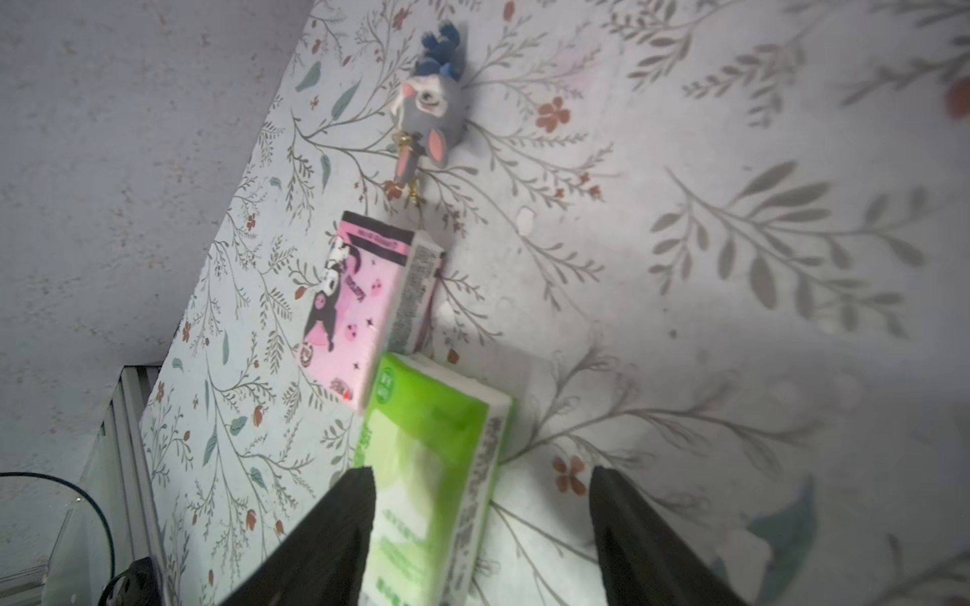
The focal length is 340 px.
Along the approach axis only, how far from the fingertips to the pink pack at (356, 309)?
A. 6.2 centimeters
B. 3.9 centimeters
A
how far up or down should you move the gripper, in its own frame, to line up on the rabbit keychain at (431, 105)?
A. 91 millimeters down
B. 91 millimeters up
B
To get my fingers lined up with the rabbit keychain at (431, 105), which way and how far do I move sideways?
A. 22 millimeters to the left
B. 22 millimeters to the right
A
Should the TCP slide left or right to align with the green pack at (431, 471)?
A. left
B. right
A
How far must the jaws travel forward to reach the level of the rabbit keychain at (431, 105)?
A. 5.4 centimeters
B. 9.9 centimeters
B
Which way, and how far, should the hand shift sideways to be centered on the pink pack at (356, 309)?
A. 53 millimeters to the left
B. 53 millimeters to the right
A
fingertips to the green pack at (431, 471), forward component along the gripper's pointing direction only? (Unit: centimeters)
1.1 centimeters
